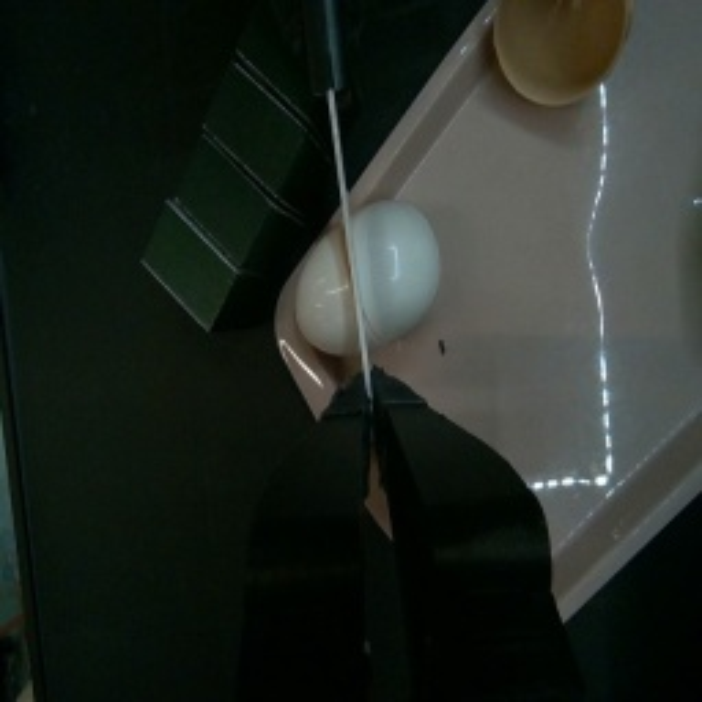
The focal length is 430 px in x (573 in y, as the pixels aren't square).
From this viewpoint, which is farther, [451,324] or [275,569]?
[451,324]

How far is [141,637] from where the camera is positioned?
0.728 ft

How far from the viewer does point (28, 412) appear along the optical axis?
0.234 m

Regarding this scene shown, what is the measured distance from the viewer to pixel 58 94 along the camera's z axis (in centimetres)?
22.8

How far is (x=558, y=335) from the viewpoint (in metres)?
0.177

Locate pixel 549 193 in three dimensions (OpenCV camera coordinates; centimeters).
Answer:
(8.1, -4.8, 17.6)

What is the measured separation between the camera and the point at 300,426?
203 millimetres

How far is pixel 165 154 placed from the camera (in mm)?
215

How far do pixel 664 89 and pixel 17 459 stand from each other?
0.341 m

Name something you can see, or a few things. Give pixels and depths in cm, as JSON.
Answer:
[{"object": "white egg", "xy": [398, 272], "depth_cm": 15.8}, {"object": "tan egg cup", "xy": [563, 42], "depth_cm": 16.1}, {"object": "pink tray", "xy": [588, 261], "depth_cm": 17.4}]

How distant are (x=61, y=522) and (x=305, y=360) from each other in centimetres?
15.8

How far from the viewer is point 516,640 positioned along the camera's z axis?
67 millimetres

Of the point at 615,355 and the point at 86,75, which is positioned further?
the point at 86,75

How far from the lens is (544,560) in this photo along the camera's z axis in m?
0.072

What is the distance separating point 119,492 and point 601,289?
240 millimetres

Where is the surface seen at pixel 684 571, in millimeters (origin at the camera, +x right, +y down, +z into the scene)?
(134, 68, 172)

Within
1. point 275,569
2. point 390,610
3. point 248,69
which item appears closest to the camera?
point 275,569

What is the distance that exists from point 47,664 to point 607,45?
1.125 feet
